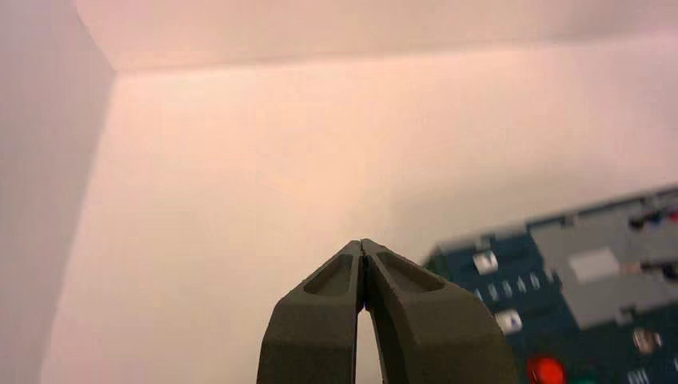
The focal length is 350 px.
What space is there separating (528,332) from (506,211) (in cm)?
19.0

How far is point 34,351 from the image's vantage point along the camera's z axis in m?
0.364

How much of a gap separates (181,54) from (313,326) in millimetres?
580

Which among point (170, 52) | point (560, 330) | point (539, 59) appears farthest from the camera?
point (539, 59)

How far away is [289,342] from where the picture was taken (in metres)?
0.070

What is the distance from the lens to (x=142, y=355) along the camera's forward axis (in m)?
0.374

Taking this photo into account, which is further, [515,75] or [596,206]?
[515,75]

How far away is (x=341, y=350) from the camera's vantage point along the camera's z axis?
6.9cm

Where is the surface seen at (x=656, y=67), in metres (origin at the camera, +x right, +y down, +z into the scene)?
(0.548, -0.217, 0.590)

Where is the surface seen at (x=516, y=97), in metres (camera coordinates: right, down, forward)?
(0.288, -0.155, 0.553)

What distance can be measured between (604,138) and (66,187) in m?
0.748

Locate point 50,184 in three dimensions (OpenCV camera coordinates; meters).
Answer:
(-0.332, -0.011, 0.397)

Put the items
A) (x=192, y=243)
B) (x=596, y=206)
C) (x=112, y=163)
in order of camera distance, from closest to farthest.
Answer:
(x=596, y=206) < (x=192, y=243) < (x=112, y=163)

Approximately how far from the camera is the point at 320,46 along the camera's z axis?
22.15 inches

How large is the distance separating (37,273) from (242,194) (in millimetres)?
234

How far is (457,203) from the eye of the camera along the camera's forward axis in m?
0.465

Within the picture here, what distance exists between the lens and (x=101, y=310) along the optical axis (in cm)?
39.3

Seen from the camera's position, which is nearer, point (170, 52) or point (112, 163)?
point (112, 163)

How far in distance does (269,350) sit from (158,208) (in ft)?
1.443

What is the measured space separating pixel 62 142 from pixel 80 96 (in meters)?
0.080

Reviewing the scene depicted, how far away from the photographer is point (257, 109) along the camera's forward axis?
52.9 cm

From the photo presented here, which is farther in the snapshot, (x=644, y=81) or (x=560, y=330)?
(x=644, y=81)

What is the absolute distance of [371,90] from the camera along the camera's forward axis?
0.552 m
